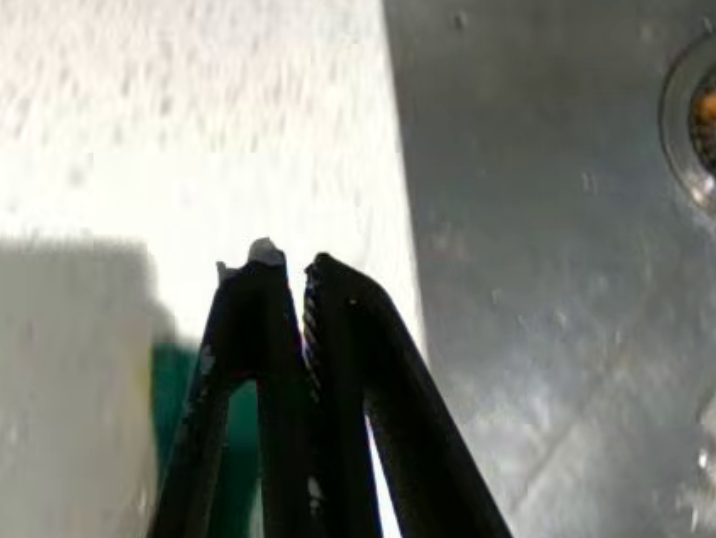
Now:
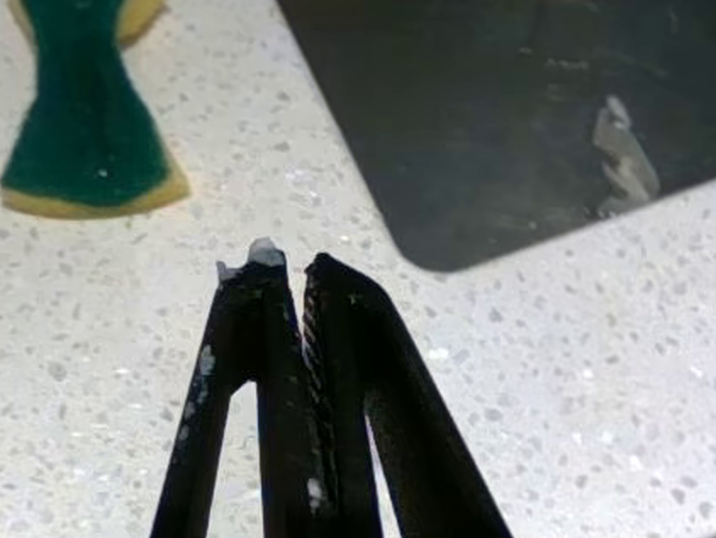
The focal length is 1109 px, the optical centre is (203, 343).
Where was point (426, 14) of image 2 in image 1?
[576, 206]
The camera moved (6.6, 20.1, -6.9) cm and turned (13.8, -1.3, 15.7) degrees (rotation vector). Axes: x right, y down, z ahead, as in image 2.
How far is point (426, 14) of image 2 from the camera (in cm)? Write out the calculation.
In image 1: (576, 206)
Lens distortion: small
Corrected for the turn = (576, 206) rotated by (-13.8, 1.3, -15.7) degrees = (585, 372)
Parallax in y = 372 − 14 = 358 px
Pixels from centre = 372 − 343 = 29 px
Depth = (focal length × move down − pixels from centre × move ahead) / parallax = (1109 × 20.1 − 29 × (-6.9)) / 358 = (22290.9 − (-200.1)) / 358 = 22491 / 358 = 62.8 cm
